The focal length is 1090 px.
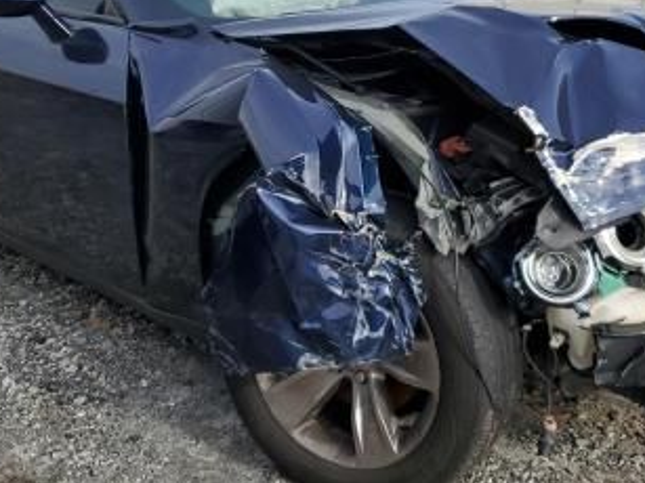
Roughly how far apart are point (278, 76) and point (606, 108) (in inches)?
31.0

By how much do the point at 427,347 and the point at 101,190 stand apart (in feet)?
3.93

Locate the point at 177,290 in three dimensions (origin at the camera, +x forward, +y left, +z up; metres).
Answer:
(3.07, 0.40, -0.14)

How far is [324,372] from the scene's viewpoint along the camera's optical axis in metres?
2.79

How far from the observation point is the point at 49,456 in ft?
10.1

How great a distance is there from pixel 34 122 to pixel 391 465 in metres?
1.61

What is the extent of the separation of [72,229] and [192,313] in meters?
0.61

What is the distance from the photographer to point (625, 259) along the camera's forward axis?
2455mm

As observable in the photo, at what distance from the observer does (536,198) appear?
2469 millimetres

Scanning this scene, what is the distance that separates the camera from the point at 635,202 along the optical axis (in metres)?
2.30

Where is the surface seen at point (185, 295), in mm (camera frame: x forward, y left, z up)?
(3050, 377, -147)

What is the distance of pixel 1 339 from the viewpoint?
3.80 meters

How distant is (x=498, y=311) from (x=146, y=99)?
1.15 m

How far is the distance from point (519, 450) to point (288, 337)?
0.94 m

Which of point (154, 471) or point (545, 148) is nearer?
point (545, 148)

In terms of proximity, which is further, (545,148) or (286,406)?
(286,406)

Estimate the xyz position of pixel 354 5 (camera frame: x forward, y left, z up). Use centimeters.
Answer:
(342, -10, 75)

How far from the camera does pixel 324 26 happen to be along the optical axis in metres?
2.91

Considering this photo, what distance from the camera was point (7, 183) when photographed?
3691 mm

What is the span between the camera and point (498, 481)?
2919 mm

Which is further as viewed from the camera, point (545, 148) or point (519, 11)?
point (519, 11)
